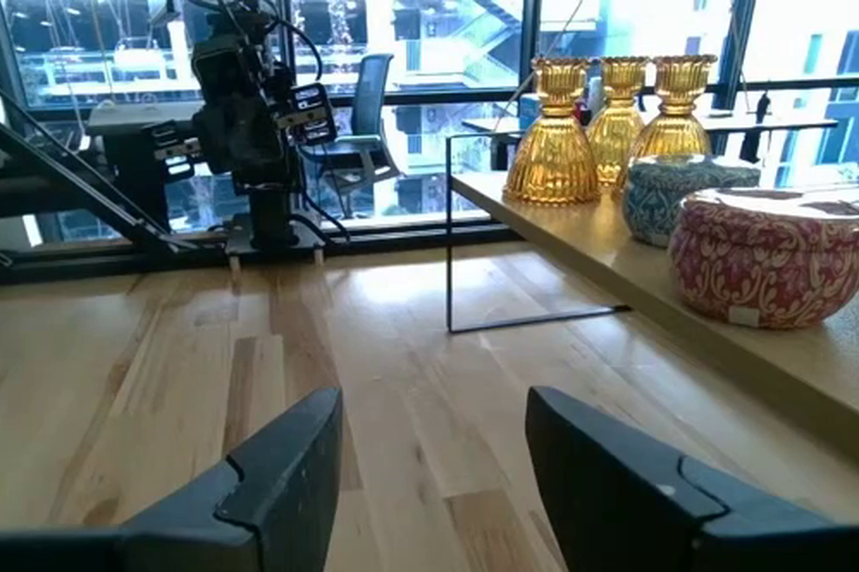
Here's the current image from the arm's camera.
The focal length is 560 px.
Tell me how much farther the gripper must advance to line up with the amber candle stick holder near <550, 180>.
roughly 29.0 cm
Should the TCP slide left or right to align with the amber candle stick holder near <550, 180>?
right
